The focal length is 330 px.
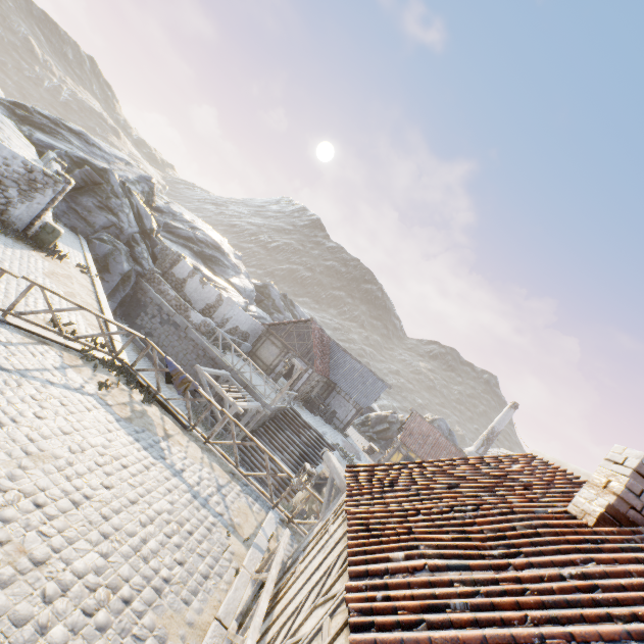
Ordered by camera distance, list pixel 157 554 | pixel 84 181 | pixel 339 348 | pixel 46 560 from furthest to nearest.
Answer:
1. pixel 339 348
2. pixel 84 181
3. pixel 157 554
4. pixel 46 560

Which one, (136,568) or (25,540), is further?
(136,568)

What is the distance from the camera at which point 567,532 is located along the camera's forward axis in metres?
4.06

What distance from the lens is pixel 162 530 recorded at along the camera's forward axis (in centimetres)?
634

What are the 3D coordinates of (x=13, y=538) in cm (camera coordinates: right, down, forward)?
(-422, 297, 447)

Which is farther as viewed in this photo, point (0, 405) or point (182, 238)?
point (182, 238)

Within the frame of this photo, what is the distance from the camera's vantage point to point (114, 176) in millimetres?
23571

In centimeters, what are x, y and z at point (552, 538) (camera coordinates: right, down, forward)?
(279, 262, 392)

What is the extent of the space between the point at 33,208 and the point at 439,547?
1828 cm

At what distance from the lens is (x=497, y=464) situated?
6.75 metres

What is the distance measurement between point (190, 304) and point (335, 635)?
23393mm

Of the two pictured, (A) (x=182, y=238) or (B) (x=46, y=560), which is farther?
(A) (x=182, y=238)

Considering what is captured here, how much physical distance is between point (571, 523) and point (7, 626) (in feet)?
22.6

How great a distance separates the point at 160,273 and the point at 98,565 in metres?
22.7

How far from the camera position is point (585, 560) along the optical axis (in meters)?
3.49

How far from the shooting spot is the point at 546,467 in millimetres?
6326

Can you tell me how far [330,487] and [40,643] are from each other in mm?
4793

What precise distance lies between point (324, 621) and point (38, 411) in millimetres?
6709

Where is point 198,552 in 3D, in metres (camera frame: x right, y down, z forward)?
(-2.46, 4.61, 6.49)

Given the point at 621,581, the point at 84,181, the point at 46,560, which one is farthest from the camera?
the point at 84,181

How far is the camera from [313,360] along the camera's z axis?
2583 centimetres

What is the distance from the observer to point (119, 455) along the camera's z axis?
7.23 metres

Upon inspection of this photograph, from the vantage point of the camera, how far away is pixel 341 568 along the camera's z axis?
414 cm
